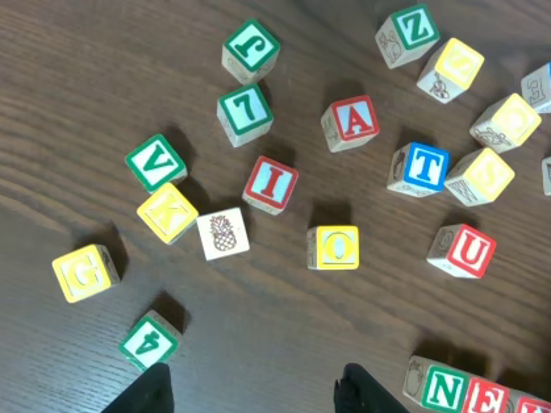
Q1. Should the hand be moved left or right to match up with the yellow-faced cube near (167, 212)?
A1. left

Q2. Looking down from my wrist, is the yellow cube near (480, 176) off to my left? Return a boolean.
A2. false

Q3. pointing line of jaws within 3 cm of the pineapple-picture cube near (224, 236)
Return a boolean.
A3. false

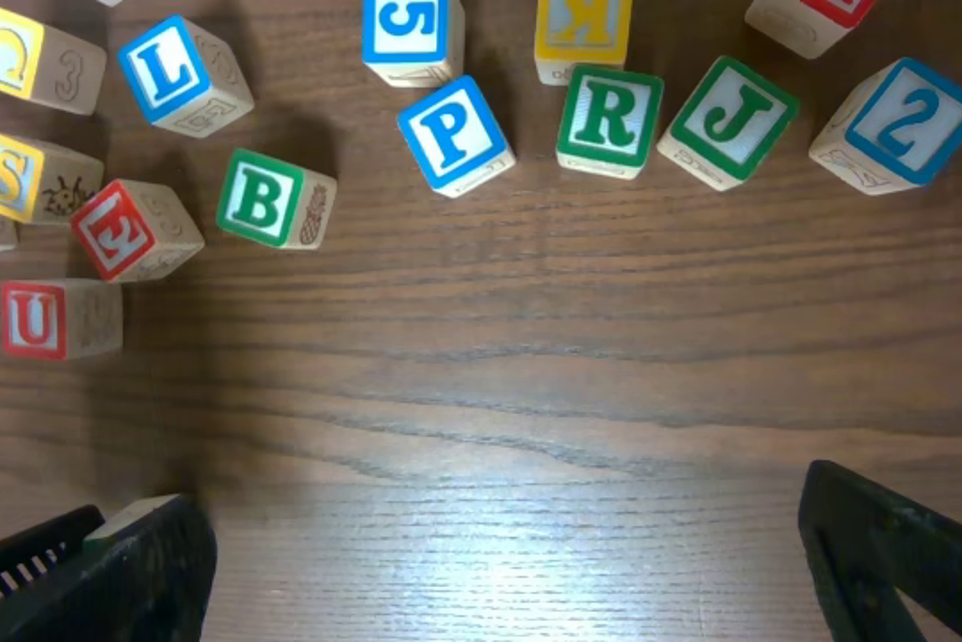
Q4. Should the hand be moved left or right to match up with the cube near (898, 127)?
A4. right

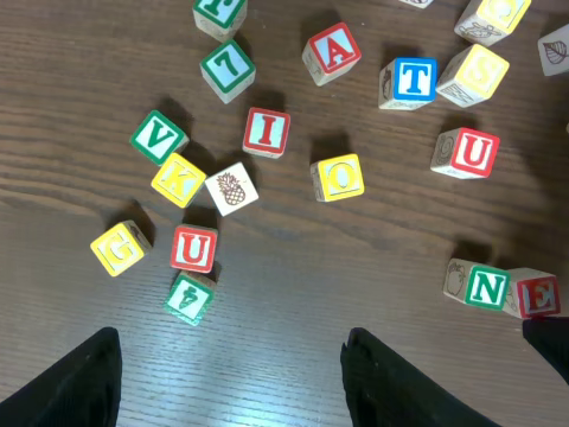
Q5. Should the hand be moved left or right to match up with the yellow cube near (122, 244)?
A5. left

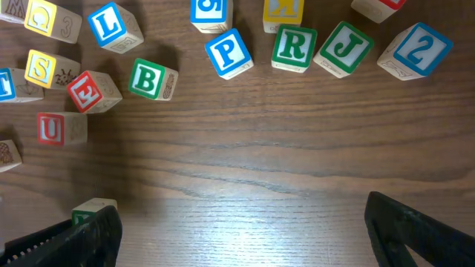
Q6. Should the hand be moved left or right to match up with the yellow-faced cube near (52, 70)?
A6. left

